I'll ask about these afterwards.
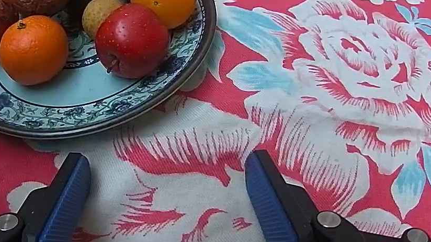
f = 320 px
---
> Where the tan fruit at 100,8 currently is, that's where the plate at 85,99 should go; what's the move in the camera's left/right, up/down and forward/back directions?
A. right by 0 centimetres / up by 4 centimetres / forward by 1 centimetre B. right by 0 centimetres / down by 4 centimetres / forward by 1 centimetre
A.
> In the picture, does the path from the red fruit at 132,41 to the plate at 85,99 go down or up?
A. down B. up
A.
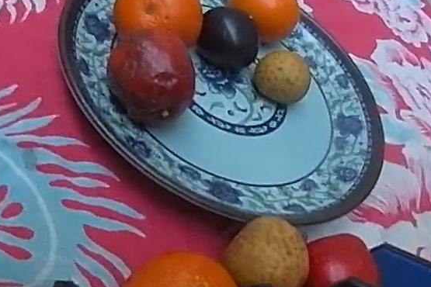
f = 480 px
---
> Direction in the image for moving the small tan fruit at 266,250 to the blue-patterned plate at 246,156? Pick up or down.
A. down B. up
B.
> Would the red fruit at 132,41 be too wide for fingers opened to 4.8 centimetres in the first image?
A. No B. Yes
A.
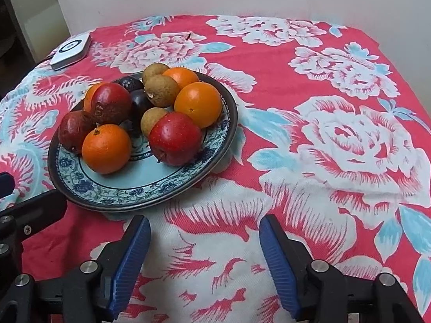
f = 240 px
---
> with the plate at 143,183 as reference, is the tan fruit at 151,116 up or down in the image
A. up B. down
A.
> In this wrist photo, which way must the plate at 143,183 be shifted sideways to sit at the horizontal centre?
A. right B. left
A.
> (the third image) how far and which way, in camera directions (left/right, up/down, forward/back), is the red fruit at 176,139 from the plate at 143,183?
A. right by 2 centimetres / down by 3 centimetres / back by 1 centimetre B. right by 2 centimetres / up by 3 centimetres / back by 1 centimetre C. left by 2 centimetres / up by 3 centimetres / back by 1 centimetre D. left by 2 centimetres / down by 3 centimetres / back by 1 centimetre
B.
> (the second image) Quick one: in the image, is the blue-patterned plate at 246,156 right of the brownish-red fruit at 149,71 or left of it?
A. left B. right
B.
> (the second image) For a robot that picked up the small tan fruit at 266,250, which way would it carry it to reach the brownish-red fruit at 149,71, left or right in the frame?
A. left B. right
A.
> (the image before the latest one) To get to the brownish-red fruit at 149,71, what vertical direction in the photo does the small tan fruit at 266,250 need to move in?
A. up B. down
A.
